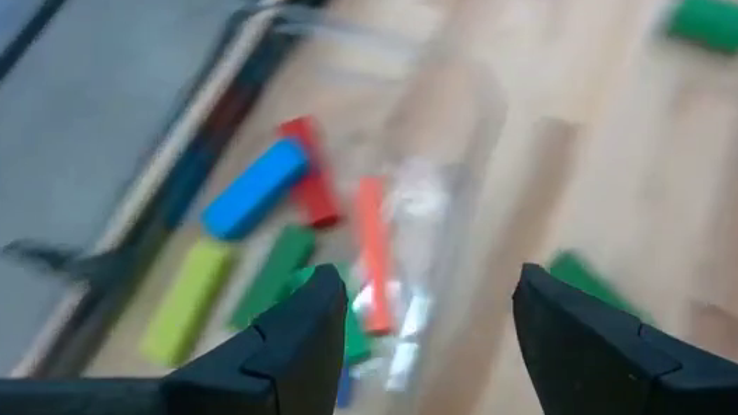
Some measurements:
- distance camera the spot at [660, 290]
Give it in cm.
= 26.8
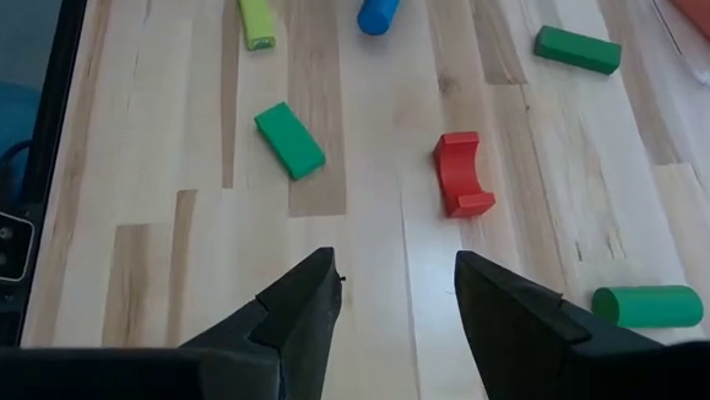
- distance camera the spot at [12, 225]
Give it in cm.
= 27.1
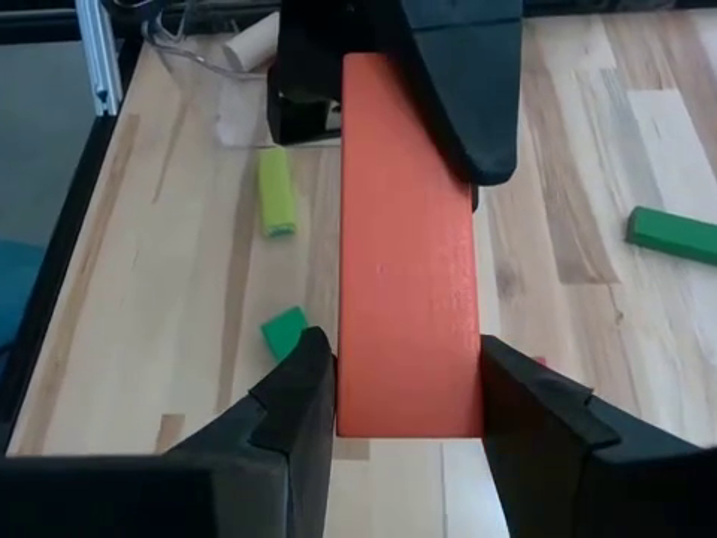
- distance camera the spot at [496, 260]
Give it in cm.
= 34.4
